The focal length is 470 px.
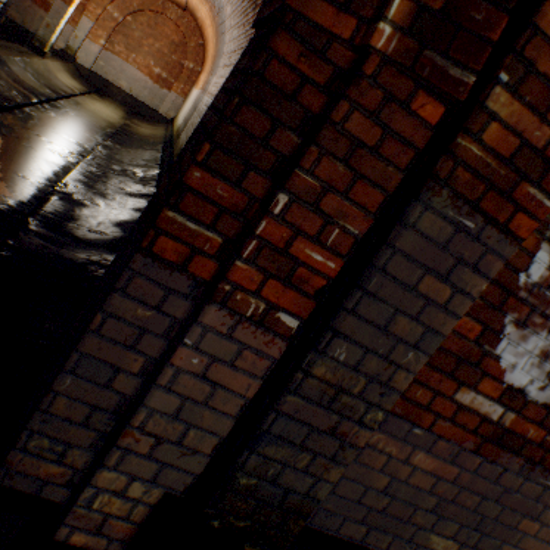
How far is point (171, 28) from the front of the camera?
18839 millimetres

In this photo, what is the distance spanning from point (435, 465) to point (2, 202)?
5.18 meters

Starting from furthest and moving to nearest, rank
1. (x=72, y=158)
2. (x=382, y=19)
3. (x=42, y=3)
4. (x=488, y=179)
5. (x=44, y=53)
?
1. (x=42, y=3)
2. (x=44, y=53)
3. (x=72, y=158)
4. (x=488, y=179)
5. (x=382, y=19)

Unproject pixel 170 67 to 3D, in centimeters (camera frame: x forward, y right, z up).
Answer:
(1946, -459, 910)

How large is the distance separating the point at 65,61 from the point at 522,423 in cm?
1942

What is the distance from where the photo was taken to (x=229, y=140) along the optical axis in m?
1.64

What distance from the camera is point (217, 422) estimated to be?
6.27ft

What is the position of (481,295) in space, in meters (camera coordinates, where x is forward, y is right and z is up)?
(2.07, 0.89, -0.08)

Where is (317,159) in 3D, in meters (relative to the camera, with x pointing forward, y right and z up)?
(1.57, 0.15, 0.40)

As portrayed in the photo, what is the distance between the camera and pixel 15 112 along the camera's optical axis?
8824mm

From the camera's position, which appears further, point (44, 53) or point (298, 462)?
point (44, 53)

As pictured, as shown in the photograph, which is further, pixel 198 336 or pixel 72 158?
pixel 72 158

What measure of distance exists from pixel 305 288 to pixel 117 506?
1106 mm

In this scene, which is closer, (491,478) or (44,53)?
(491,478)

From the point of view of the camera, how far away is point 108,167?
8.78 metres

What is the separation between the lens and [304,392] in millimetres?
1831

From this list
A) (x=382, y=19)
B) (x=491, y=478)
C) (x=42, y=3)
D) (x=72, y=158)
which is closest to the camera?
(x=382, y=19)

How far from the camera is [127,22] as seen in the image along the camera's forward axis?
18431 mm

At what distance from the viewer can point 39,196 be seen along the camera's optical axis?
6.11m

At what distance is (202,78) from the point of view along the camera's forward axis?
15550 mm

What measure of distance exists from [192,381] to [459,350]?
1.17 meters

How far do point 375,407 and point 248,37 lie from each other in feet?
23.3

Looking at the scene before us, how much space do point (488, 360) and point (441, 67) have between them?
1.36 m
